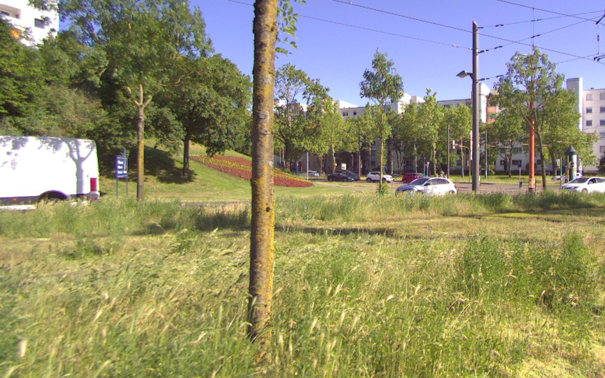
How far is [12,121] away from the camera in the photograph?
26.9 m

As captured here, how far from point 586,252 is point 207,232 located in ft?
21.6

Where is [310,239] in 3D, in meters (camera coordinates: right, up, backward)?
(0.18, -0.90, -7.86)

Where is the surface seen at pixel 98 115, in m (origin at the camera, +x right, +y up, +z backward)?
(-13.92, 4.87, -30.43)

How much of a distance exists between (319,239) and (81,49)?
8.71m

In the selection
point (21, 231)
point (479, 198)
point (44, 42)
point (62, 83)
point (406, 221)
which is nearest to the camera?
point (21, 231)

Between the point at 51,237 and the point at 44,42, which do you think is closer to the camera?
the point at 51,237

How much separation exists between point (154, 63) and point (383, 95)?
8.47m

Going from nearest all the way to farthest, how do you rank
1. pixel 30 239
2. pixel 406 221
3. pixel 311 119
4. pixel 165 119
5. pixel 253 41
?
pixel 253 41 → pixel 30 239 → pixel 406 221 → pixel 165 119 → pixel 311 119

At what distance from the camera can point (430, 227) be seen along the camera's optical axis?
926 centimetres

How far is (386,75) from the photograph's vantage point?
16.0 metres

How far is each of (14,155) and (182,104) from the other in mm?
13929

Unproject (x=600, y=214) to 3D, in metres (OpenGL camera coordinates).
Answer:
(8.42, -0.71, -11.09)

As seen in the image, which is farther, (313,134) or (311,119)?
(313,134)

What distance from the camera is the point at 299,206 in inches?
467

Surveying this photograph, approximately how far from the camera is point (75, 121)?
29.1 meters

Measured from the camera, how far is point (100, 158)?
14974 mm

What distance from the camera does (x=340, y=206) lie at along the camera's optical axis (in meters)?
12.2

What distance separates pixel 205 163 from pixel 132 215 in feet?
77.2

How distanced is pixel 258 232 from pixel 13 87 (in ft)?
83.0

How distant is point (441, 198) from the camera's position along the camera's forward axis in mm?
13585

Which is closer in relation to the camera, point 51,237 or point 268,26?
point 268,26

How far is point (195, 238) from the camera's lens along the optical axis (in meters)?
7.48
